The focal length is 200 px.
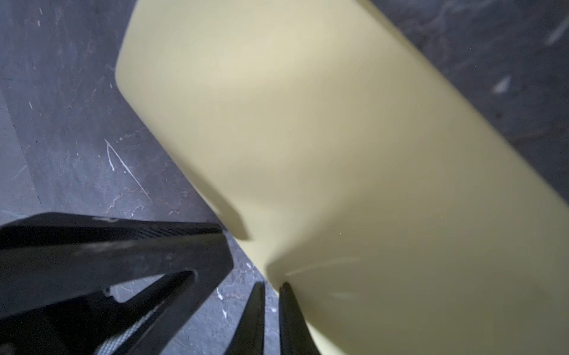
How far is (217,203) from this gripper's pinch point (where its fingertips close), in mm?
50

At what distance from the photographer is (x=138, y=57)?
0.385 ft

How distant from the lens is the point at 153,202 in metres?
0.145

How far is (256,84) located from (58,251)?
3.05 inches

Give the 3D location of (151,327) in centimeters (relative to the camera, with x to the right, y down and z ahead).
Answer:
(-4.2, 4.9, 6.9)

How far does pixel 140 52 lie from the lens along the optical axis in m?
0.115

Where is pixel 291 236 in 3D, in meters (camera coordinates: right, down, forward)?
(0.008, 0.024, 0.087)

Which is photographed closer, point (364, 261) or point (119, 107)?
point (364, 261)

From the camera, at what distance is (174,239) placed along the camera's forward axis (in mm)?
73

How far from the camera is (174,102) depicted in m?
0.107

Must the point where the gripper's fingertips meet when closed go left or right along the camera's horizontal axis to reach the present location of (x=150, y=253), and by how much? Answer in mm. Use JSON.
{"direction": "left", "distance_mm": 40}

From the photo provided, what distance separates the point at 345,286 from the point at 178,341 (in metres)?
0.180

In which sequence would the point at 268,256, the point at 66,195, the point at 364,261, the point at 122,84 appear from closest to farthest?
the point at 364,261, the point at 268,256, the point at 122,84, the point at 66,195

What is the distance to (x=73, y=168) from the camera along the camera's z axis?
221 mm

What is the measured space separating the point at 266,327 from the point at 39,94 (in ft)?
1.085

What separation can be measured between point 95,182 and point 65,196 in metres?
0.123

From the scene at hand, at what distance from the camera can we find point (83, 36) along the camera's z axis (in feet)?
0.470

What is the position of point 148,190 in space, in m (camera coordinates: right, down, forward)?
(-0.090, 0.009, 0.145)

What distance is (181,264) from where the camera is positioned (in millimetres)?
73

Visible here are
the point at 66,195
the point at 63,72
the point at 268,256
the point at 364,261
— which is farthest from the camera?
the point at 66,195

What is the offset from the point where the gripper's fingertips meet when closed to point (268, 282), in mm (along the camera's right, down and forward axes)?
(-1, 0, 9)

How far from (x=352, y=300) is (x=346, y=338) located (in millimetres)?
20

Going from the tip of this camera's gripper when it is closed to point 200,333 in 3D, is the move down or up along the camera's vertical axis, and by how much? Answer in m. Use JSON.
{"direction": "down", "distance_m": 0.063}

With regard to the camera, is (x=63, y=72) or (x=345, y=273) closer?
(x=345, y=273)

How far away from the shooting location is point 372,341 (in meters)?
0.079

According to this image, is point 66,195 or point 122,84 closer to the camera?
point 122,84

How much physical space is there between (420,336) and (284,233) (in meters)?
0.058
